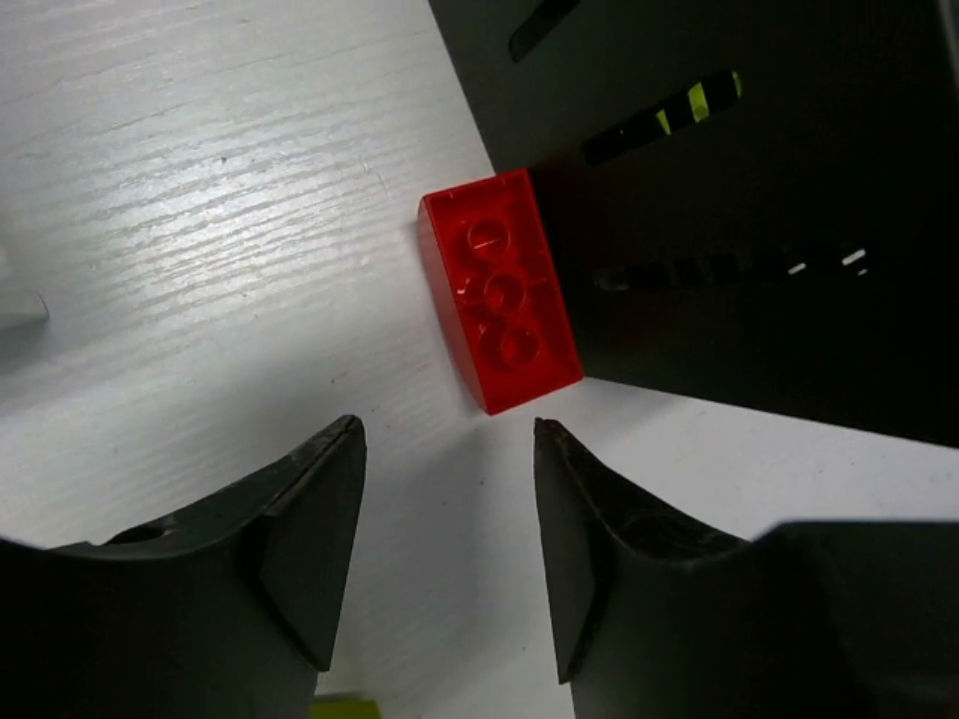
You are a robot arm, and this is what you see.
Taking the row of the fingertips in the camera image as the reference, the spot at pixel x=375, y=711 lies below it.
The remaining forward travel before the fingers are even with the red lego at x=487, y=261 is 4.4 centimetres.
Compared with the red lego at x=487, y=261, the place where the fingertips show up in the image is lower.
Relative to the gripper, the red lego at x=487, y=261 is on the right.
